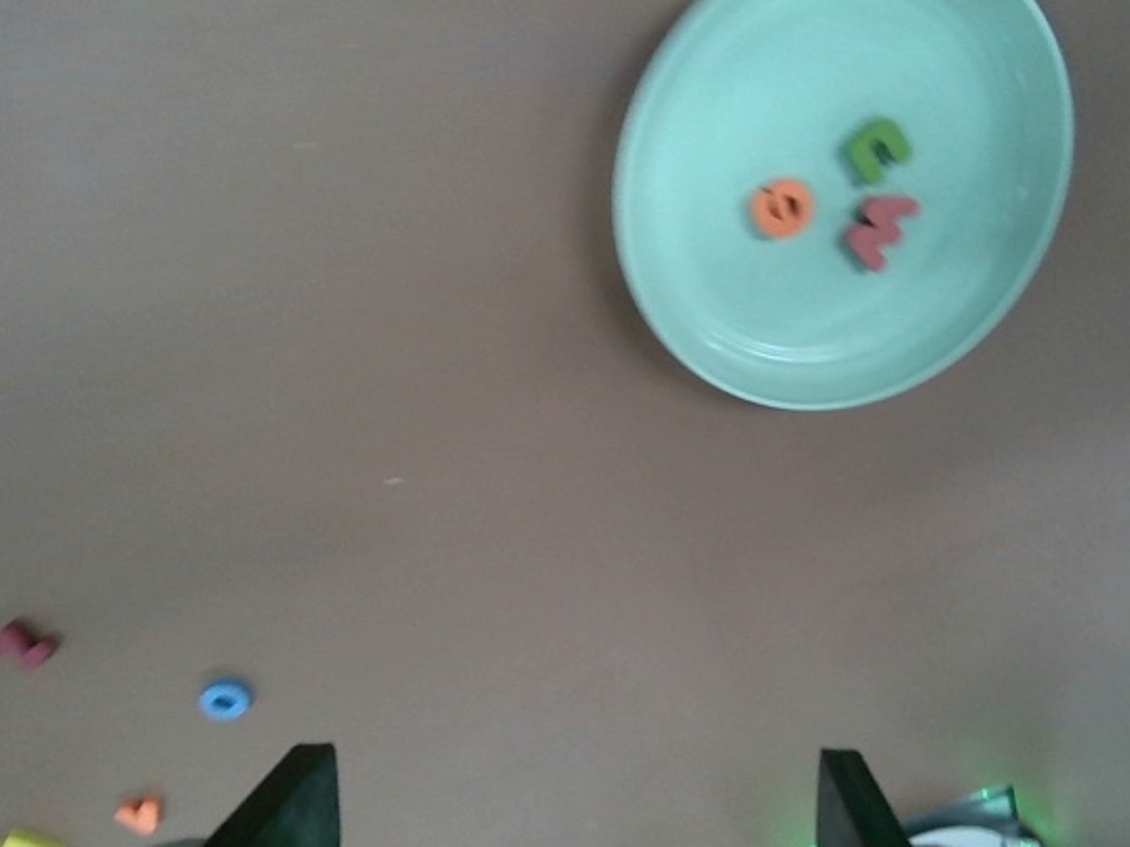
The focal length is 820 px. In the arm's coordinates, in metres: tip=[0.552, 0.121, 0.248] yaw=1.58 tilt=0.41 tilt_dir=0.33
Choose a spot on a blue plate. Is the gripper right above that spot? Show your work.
Blue plate: at (791, 55)
Where the gripper would land: (535, 337)
Error right in the image: about 0.113 m
Error up in the image: about 0.119 m
Image right, in the arm's axes = (cos(yaw), sin(yaw)) = (cos(1.58), sin(1.58)) = (-0.009, 1.000)
Image up, in the arm's axes = (-sin(yaw), cos(yaw)) = (-1.000, -0.009)
Move = error right * image right + error up * image up = 0.113 * (-0.009, 1.000) + 0.119 * (-1.000, -0.009) = (-0.120, 0.112) m
Target = tip + move = (0.552, 0.121) + (-0.120, 0.112) = (0.432, 0.233) m
Length of the move = sqrt((-0.120)^2 + 0.112^2) = 0.164 m
Lined up (within 0.02 m)? 0.164 >= 0.02, so no
